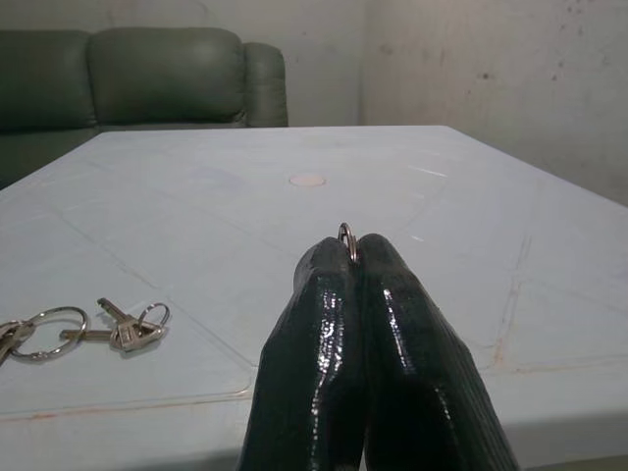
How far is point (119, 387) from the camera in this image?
0.689 ft

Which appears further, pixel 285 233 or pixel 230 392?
pixel 285 233

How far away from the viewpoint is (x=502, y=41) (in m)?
0.827

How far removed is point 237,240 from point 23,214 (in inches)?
9.44

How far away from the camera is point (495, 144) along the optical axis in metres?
0.860

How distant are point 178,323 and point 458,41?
0.973m

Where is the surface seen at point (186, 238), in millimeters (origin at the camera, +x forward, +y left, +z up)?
(367, 117, -5)

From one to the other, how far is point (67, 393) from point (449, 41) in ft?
3.516

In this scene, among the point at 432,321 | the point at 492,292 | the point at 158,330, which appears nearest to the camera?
the point at 432,321

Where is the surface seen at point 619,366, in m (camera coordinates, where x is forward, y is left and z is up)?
(0.235, -0.182, -0.079)

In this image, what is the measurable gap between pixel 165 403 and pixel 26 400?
0.228 feet

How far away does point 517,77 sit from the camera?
31.44 inches

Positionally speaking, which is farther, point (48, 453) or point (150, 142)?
point (150, 142)

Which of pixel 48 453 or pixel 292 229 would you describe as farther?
pixel 292 229

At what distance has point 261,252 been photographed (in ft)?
1.138

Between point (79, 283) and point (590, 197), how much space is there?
568 mm

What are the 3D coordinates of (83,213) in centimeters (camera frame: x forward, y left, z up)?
(42.0, 24.3, 2.1)

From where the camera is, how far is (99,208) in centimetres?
43.5

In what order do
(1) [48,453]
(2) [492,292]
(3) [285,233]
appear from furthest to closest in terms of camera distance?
(3) [285,233] → (2) [492,292] → (1) [48,453]

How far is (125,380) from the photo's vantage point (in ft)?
0.702

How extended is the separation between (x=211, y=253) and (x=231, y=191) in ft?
0.530

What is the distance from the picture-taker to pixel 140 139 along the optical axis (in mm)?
824

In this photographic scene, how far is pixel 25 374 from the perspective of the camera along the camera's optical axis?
216 mm
